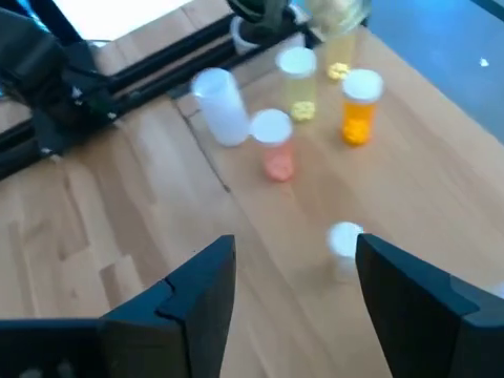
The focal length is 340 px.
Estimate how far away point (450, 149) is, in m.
0.268
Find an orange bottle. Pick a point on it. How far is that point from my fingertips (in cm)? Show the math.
Where the fingertips would meet: at (302, 247), depth ≈ 10.9 cm
Orange bottle: at (361, 107), depth ≈ 23.2 cm
Ahead = object depth - fingertip depth = 23.2 - 10.9 = 12.3 cm
Right of the fingertips ≈ 5.3 cm
Down from the fingertips ≈ -7.5 cm
Straight-line distance = √(ahead² + right² + down²) = √(12.3² + 5.3² + (-7.5)²) = 15.4 cm
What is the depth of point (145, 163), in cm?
48.6
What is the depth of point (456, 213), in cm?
24.4
